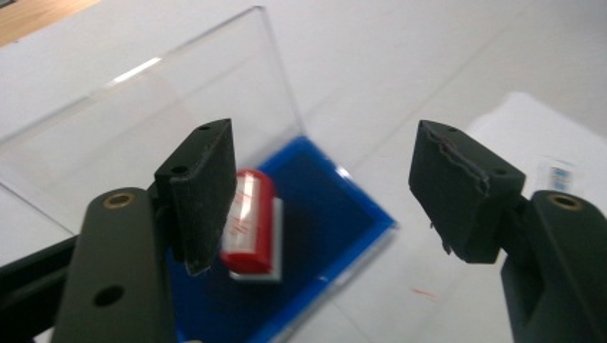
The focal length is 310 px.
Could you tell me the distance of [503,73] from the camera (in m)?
0.252

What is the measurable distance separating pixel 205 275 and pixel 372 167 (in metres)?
0.126

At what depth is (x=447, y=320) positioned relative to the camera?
0.170 metres

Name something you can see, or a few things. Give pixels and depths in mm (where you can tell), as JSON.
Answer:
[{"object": "clear plastic lid", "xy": [143, 122]}, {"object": "blue tray", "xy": [337, 229], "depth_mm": 180}]

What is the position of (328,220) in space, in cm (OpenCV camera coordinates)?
(1.5, 2.9, 18.3)

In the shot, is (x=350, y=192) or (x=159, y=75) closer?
(x=350, y=192)

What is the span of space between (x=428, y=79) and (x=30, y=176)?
0.302 meters

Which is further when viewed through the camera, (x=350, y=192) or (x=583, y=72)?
(x=583, y=72)

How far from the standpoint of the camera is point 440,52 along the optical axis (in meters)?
0.264

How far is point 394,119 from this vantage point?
0.233 meters

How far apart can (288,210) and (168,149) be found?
0.103 metres

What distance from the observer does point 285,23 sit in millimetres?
283

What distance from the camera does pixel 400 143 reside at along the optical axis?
0.730 ft

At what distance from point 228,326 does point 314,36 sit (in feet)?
0.773

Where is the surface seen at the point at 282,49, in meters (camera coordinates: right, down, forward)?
(-0.018, -0.106, 0.267)

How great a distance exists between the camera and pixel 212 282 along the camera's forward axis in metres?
0.168

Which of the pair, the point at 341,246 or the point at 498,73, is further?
the point at 498,73

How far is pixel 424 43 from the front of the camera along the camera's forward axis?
0.269m
